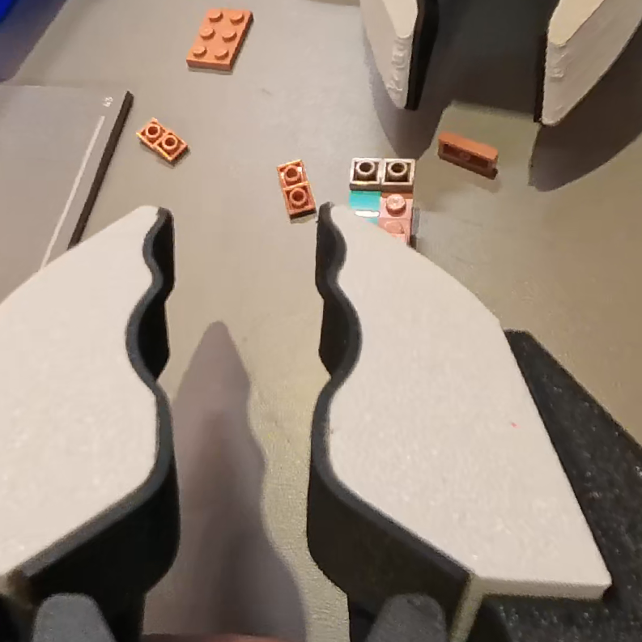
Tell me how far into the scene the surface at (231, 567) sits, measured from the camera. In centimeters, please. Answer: It's roughly 15.3 centimeters from the lens.
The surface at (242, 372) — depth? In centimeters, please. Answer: I'd say 17.0 centimeters.
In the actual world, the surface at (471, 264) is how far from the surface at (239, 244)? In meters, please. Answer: ~0.063 meters
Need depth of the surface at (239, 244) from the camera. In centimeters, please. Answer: Close to 18.4 centimeters.
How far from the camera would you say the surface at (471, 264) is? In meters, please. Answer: About 0.174 meters.
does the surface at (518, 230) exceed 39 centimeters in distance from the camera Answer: Nope
